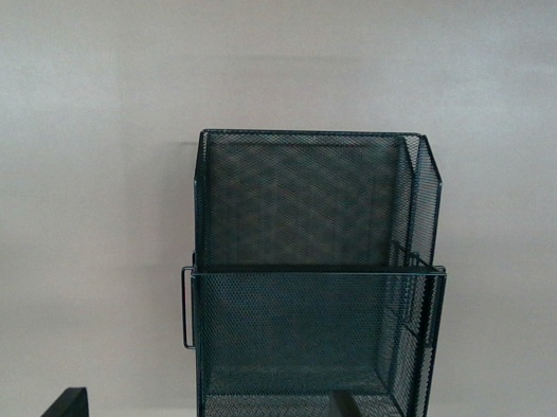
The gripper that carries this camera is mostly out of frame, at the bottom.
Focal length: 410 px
Q: The basket at [316, 287] is to the right of the end effector, true?
A: Yes.
Q: how far ahead along the gripper direction is the basket at [316, 287]
Reply in plain English.
A: Estimated 0.385 meters.
